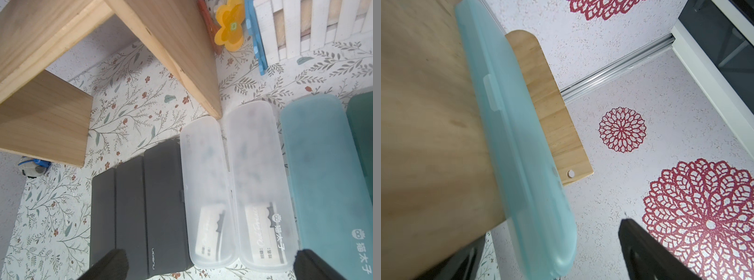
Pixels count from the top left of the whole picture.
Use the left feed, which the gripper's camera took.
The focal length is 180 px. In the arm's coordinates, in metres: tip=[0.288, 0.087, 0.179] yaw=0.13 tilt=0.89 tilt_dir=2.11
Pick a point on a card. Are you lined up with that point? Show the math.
Card: pixel (265, 231)
Where the gripper would land if it went straight down: (268, 239)
Offset right in the image: about -0.003 m
Offset up in the image: about 0.008 m
Image right, in the arm's axes = (cos(yaw), sin(yaw)) = (cos(0.13), sin(0.13)) = (0.992, 0.130)
Image up, in the arm's axes = (-sin(yaw), cos(yaw)) = (-0.130, 0.992)
Move = offset right * image right + offset up * image up = -0.003 * (0.992, 0.130) + 0.008 * (-0.130, 0.992) = (-0.004, 0.008) m
Target = tip + move = (0.288, 0.087) + (-0.004, 0.008) = (0.284, 0.095) m
Length of the move = sqrt((-0.004)^2 + 0.008^2) = 0.009 m
Lined up (within 0.02 m)? 0.009 < 0.02, so yes
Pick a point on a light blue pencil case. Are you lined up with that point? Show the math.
Light blue pencil case: pixel (328, 180)
Where the gripper would land if it went straight down: (268, 239)
Offset right in the image: about 0.077 m
Offset up in the image: about 0.066 m
Image right, in the arm's axes = (cos(yaw), sin(yaw)) = (cos(0.13), sin(0.13)) = (0.992, 0.130)
Image up, in the arm's axes = (-sin(yaw), cos(yaw)) = (-0.130, 0.992)
Move = offset right * image right + offset up * image up = 0.077 * (0.992, 0.130) + 0.066 * (-0.130, 0.992) = (0.068, 0.075) m
Target = tip + move = (0.288, 0.087) + (0.068, 0.075) = (0.356, 0.162) m
Length of the move = sqrt(0.068^2 + 0.075^2) = 0.101 m
Lined up (within 0.02 m)? 0.101 >= 0.02, so no
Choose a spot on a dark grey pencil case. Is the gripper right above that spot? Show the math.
Dark grey pencil case: pixel (163, 200)
Where the gripper would land if it went straight down: (268, 239)
Offset right in the image: about -0.168 m
Offset up in the image: about 0.052 m
Image right, in the arm's axes = (cos(yaw), sin(yaw)) = (cos(0.13), sin(0.13)) = (0.992, 0.130)
Image up, in the arm's axes = (-sin(yaw), cos(yaw)) = (-0.130, 0.992)
Move = offset right * image right + offset up * image up = -0.168 * (0.992, 0.130) + 0.052 * (-0.130, 0.992) = (-0.173, 0.030) m
Target = tip + move = (0.288, 0.087) + (-0.173, 0.030) = (0.115, 0.117) m
Length of the move = sqrt((-0.173)^2 + 0.030^2) = 0.176 m
Lined up (within 0.02 m)? 0.176 >= 0.02, so no
